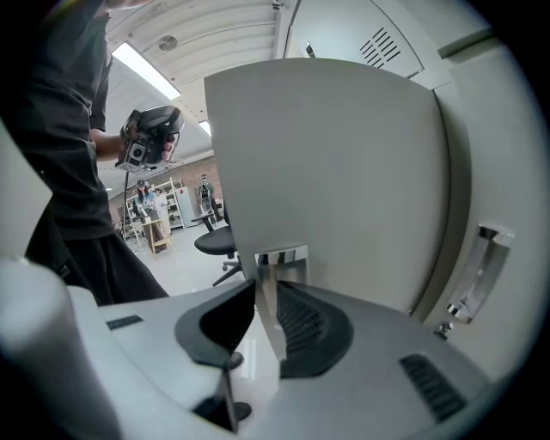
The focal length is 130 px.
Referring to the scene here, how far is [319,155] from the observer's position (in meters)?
0.090

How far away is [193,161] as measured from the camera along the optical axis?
14.367 feet

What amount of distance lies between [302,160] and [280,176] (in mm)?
22

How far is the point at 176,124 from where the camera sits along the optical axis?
168mm

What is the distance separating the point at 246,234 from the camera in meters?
0.103

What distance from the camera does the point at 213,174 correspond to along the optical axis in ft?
15.132

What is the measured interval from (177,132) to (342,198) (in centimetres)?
28.8

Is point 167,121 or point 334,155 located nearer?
point 334,155

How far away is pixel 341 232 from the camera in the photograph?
3.86 inches

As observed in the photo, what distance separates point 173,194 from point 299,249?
17.759ft

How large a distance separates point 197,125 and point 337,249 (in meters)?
3.834

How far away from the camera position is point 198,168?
14.646ft

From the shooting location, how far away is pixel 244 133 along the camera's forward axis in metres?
0.092

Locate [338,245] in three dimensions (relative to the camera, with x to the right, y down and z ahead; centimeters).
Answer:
(5.7, 2.2, 9.9)

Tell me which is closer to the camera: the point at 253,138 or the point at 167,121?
the point at 253,138

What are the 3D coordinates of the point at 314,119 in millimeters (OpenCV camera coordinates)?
(35, -79, 85)

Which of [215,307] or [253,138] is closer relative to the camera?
[215,307]

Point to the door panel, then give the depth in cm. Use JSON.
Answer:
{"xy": [335, 162], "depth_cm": 9.0}
